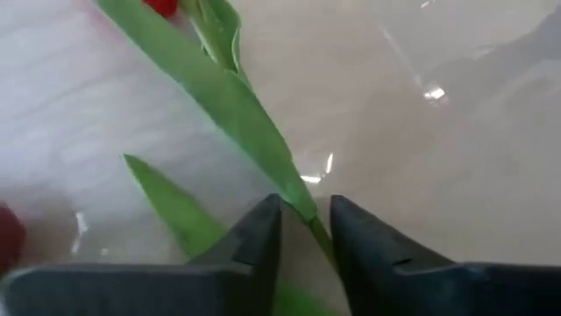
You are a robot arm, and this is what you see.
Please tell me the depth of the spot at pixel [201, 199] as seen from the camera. Roughly 9.1 cm.
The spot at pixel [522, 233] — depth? Roughly 12.0 cm.
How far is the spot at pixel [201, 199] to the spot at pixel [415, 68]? Roughly 10.1 cm.
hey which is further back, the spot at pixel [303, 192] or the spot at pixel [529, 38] The spot at pixel [529, 38].
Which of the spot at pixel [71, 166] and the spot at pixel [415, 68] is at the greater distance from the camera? The spot at pixel [415, 68].
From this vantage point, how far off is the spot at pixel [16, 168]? Roughly 8.6 cm.
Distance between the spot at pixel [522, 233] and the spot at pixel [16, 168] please Roughly 18.9 cm.
